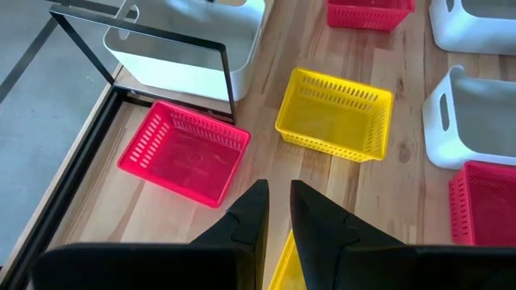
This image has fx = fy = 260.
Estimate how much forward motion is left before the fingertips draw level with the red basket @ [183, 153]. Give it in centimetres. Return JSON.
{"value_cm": 28.4}
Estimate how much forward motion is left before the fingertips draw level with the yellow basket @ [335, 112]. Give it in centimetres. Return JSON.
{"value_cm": 33.1}
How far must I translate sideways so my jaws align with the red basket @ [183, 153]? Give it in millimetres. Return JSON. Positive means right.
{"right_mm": -131}
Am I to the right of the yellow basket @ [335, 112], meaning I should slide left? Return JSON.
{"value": false}
